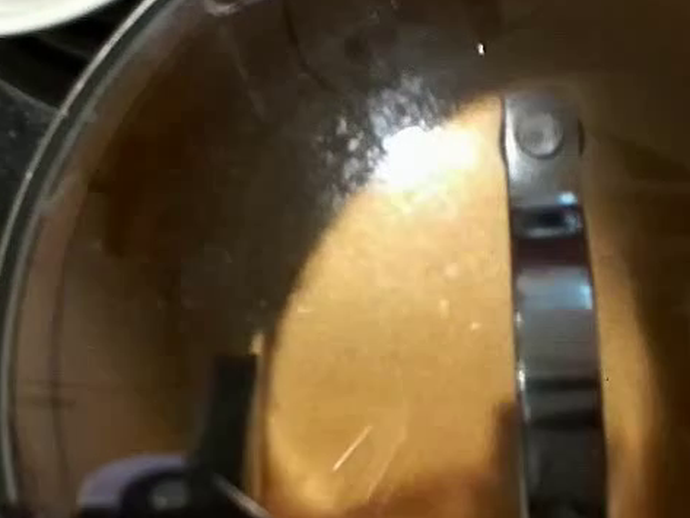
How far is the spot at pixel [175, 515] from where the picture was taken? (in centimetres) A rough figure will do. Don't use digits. eleven centimetres
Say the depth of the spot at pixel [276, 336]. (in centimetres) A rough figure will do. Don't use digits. twenty-three centimetres
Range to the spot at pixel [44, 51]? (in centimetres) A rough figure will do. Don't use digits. thirty-four centimetres
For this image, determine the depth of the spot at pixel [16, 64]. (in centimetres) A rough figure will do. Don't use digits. thirty-five centimetres
